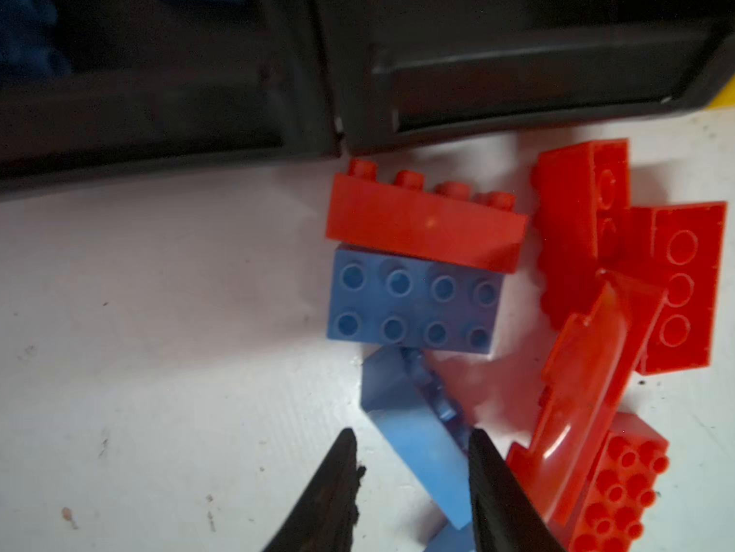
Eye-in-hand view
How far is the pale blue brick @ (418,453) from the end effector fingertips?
0.9 inches
